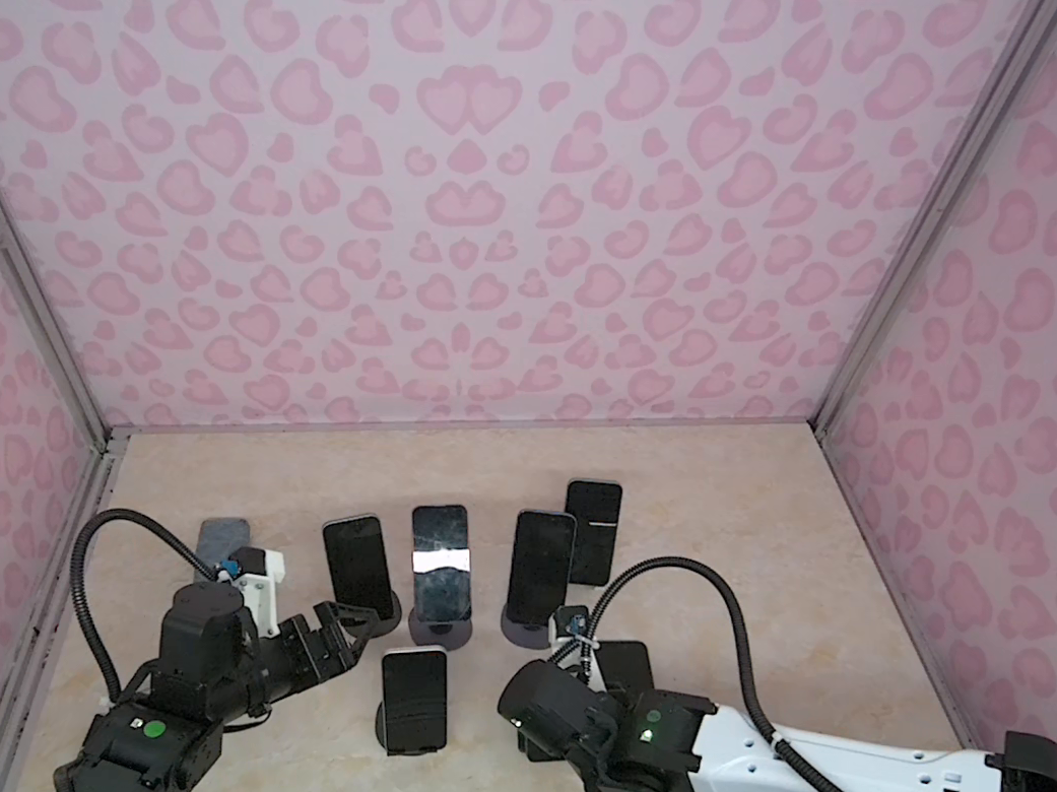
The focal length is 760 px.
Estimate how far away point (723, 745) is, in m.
0.543
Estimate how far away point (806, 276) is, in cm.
106.6
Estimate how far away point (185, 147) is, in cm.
91.9
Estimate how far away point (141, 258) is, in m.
1.023
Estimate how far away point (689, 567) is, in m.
0.694
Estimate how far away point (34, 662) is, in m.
0.997
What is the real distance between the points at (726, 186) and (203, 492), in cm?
83.7
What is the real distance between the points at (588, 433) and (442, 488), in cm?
26.9
